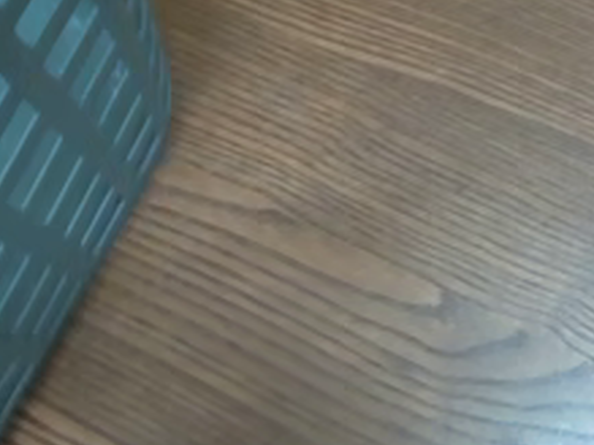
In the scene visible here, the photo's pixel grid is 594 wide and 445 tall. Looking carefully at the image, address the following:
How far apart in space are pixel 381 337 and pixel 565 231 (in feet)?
0.312

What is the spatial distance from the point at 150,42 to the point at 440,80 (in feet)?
0.478

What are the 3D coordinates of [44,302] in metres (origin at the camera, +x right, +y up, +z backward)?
(-0.096, -0.031, -0.346)

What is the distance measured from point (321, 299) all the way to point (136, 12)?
15.2 centimetres

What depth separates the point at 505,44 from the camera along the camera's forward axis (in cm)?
41.1

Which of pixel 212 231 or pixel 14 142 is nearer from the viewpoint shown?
pixel 14 142

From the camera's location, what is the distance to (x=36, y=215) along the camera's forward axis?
0.980 ft

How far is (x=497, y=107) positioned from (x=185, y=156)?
0.480ft

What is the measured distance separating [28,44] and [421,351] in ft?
0.704

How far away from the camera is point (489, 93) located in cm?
40.6

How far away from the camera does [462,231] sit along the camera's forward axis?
1.286ft

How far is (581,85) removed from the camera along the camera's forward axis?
15.86 inches

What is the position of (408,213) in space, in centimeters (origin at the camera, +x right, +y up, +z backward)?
(5.1, 0.4, -39.6)

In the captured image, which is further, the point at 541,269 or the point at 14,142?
the point at 541,269

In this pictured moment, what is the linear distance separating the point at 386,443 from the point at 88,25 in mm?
210

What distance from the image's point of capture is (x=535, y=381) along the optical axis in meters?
0.373

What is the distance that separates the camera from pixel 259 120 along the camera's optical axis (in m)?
0.413

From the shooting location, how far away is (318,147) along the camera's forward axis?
0.407 m

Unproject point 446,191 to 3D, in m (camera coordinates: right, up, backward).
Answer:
(0.068, 0.014, -0.397)

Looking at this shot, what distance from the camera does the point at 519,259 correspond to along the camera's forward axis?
1.268 feet
